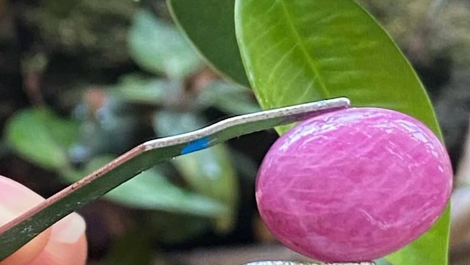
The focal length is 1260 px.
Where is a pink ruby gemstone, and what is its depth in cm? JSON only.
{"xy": [354, 184], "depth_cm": 10.1}
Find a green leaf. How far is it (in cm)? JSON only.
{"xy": [338, 64], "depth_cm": 11.6}
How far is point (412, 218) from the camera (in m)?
0.102
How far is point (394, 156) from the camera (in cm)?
10.2
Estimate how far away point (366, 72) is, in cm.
11.5
